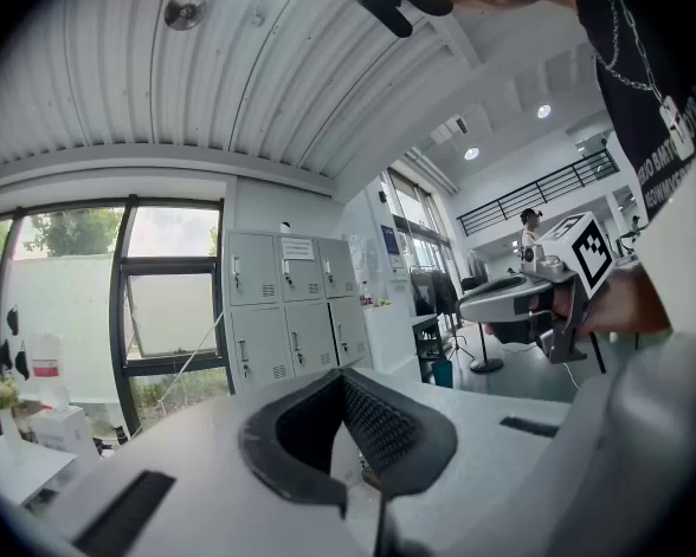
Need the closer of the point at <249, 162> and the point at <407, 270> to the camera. The point at <249, 162>
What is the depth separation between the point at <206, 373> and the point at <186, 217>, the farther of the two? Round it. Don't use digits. Twenty-one centimetres
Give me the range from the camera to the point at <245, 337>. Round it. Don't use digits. Eighty-one centimetres
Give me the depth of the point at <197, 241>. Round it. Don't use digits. One hundred thirty-eight centimetres
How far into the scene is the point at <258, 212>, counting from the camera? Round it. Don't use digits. One hundred fifty-one centimetres
